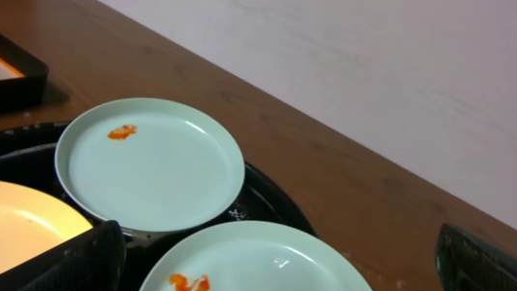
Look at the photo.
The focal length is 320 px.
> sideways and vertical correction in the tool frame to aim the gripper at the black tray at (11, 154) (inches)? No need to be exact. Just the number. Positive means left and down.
[10, 3]
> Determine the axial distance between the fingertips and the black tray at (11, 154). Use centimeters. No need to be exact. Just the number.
19
